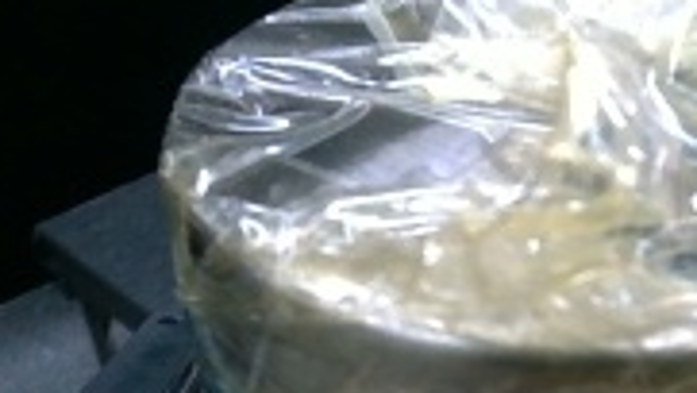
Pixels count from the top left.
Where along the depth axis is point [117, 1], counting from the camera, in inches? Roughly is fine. Around 42 inches.
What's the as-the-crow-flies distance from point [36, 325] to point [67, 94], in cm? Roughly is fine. Around 56 centimeters.
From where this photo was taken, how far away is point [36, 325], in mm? Around 1483 millimeters.
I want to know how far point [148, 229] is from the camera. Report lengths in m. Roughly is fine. Around 0.26 meters.
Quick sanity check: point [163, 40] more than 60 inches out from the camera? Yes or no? No.
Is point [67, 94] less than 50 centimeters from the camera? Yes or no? No.
